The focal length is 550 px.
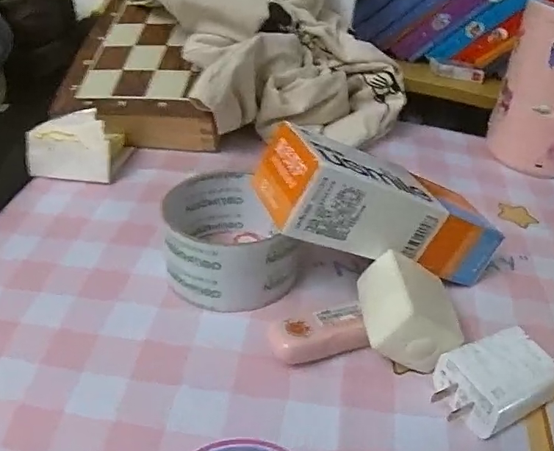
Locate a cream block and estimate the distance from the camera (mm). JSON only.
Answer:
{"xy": [411, 313], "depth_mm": 245}

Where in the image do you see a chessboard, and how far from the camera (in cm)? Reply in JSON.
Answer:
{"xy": [135, 68], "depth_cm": 44.6}

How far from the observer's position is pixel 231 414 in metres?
0.239

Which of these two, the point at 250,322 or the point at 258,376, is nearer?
the point at 258,376

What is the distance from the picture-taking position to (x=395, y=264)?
0.889ft

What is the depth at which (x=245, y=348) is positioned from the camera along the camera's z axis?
0.901ft

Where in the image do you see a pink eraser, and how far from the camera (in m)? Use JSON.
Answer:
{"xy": [317, 333], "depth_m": 0.259}

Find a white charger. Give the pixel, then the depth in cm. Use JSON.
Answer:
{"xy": [497, 382], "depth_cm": 22.9}

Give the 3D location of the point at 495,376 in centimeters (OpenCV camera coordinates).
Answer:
(10.0, 6.8, 23.1)

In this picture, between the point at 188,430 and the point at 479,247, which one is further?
the point at 479,247

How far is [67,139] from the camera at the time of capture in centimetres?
39.8

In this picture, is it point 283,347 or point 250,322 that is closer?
point 283,347

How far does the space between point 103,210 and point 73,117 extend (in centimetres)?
8.3

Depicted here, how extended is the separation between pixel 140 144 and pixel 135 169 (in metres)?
0.032

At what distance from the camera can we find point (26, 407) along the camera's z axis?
0.774 feet

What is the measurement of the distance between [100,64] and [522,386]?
41.1 centimetres

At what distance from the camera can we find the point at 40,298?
300 millimetres

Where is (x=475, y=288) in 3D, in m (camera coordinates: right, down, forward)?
(0.123, 0.037, 0.326)

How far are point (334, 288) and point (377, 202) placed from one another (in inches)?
2.89

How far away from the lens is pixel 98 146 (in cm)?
39.6

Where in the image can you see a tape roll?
(223, 241)

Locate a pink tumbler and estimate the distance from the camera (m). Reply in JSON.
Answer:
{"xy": [550, 87], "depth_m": 0.429}

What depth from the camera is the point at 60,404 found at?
23.9 centimetres
